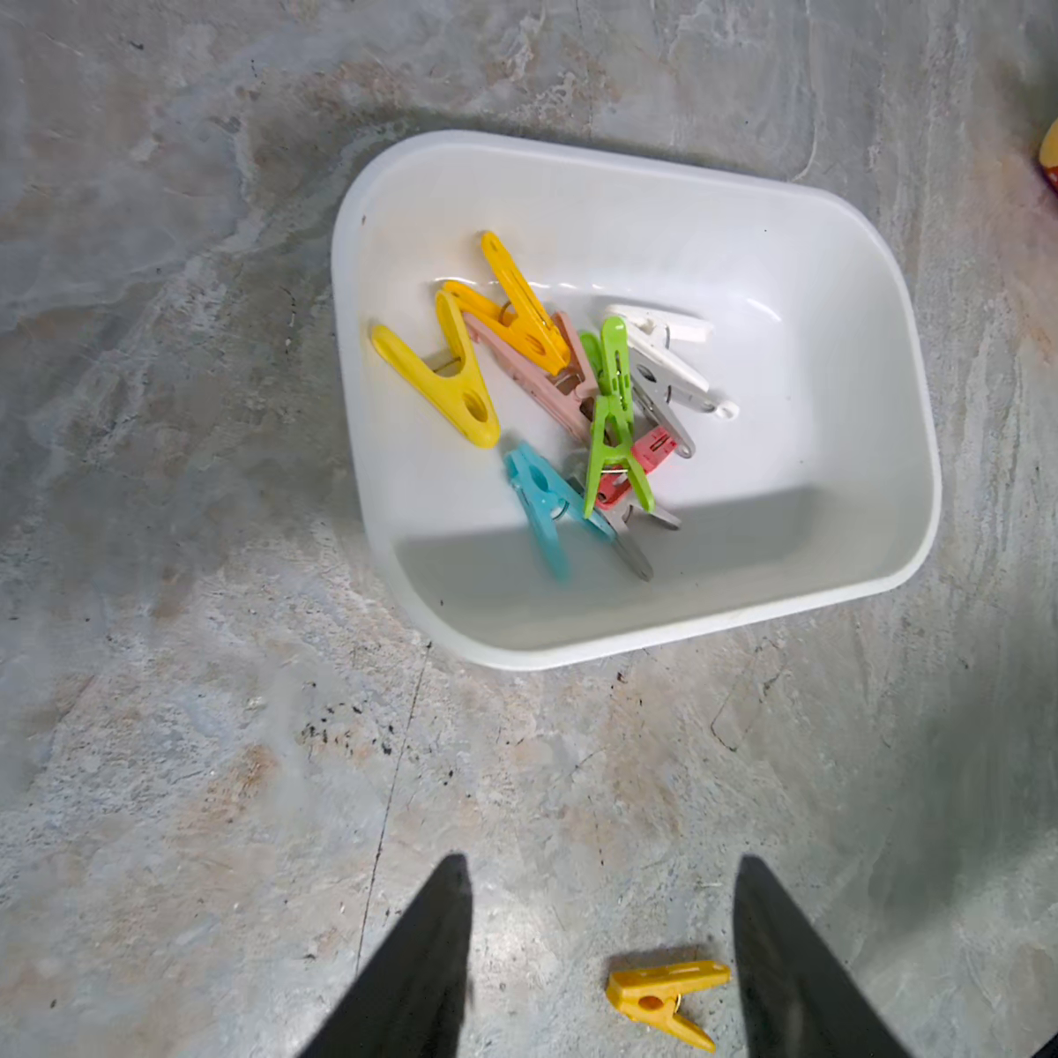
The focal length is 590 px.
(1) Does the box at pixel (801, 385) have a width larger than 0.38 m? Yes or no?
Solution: No
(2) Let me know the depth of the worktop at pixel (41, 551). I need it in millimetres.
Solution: 189 mm
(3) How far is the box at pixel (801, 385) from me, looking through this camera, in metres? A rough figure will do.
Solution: 0.33 m
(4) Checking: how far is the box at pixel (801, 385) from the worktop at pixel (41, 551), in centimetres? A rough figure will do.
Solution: 33 cm
